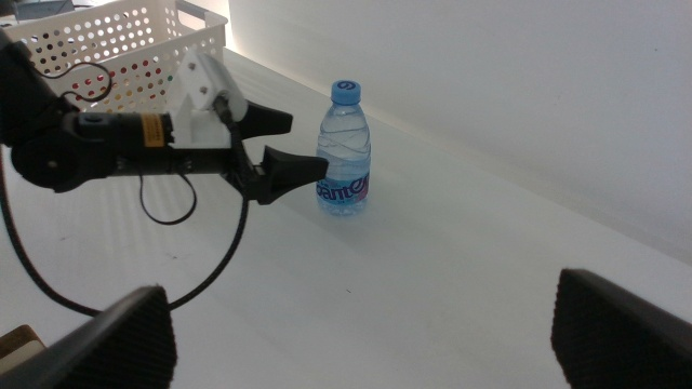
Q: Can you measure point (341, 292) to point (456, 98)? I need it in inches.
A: 14.9 in
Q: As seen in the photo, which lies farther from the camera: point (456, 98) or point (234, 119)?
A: Point (456, 98)
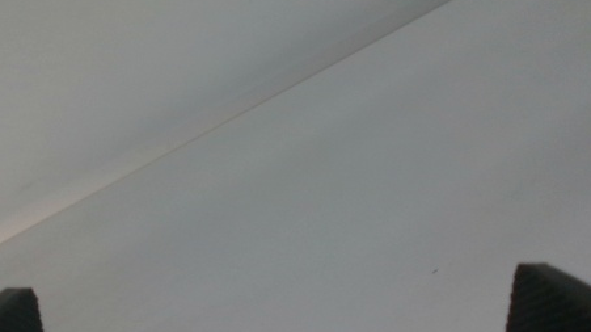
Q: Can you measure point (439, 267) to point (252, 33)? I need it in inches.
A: 13.8 in
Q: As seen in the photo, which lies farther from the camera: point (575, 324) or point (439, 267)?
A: Point (439, 267)
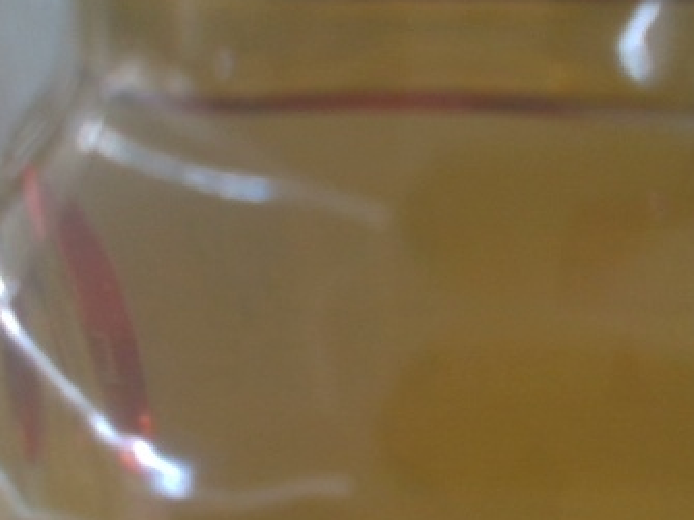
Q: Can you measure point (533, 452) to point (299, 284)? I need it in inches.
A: 2.1 in
